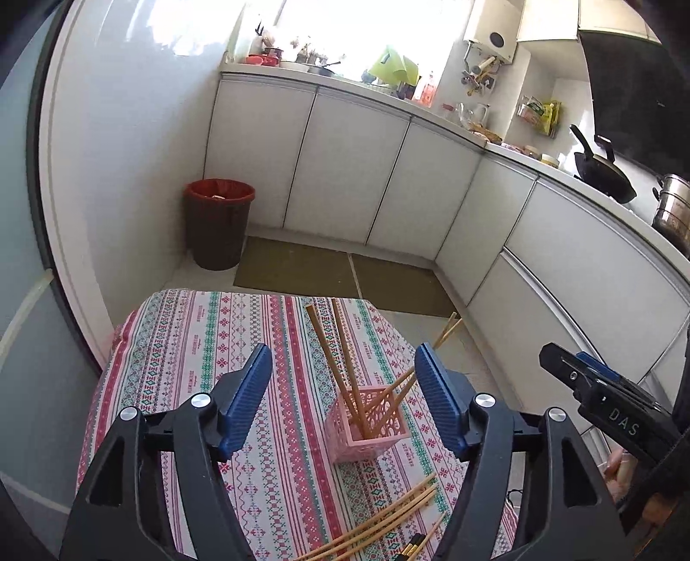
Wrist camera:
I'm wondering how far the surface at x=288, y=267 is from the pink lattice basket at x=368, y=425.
86.0 cm
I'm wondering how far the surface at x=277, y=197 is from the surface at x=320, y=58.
95.1 cm
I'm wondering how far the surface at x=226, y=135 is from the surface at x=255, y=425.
102.2 cm
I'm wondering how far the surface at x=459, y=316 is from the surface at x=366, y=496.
103.4 cm
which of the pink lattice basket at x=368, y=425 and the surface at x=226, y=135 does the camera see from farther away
The surface at x=226, y=135
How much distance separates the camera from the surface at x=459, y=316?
115.9 cm
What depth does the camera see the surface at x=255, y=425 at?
31.3 cm
